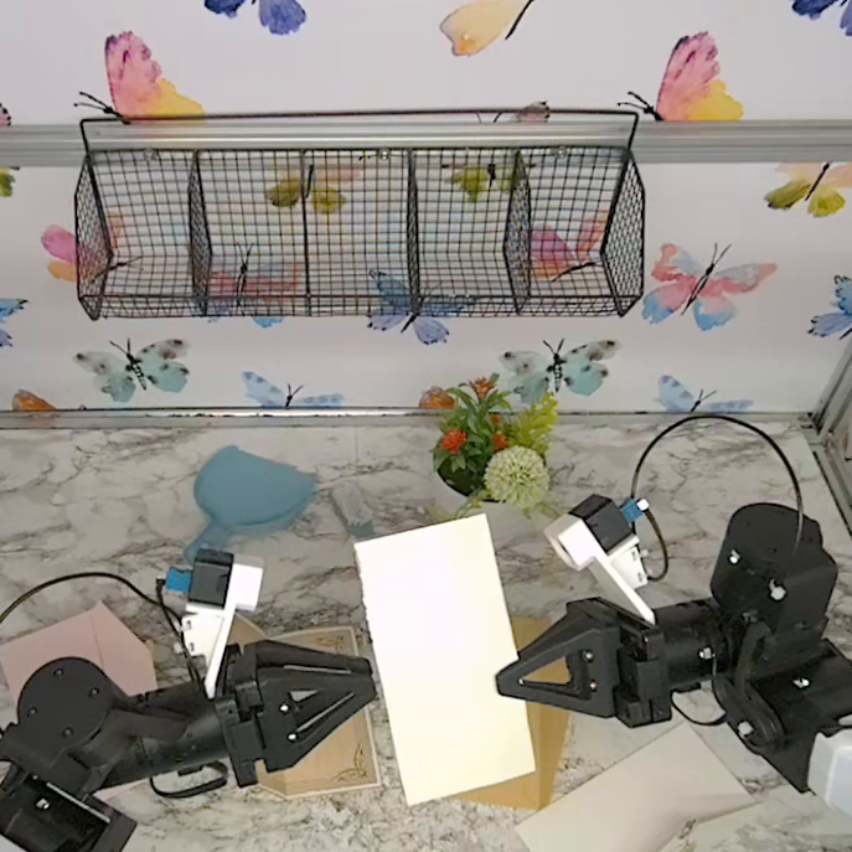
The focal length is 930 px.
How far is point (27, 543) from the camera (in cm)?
111.5
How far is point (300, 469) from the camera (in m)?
1.19
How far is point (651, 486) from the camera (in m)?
1.17
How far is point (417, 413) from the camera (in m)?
1.27
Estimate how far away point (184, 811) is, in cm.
90.3
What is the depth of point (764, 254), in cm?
107.7
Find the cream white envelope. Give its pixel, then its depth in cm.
(590, 842), 88.2 cm
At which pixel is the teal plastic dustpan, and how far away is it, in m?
(238, 488), 1.166 m
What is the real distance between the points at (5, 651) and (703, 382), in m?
0.93
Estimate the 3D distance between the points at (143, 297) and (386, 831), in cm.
60.3
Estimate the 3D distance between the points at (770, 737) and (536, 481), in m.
0.40
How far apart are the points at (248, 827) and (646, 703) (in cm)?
44.4
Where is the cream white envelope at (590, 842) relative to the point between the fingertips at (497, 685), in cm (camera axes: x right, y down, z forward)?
12.8, 19.3, 23.8
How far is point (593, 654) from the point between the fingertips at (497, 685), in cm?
6.8
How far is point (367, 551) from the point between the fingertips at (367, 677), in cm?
8.7
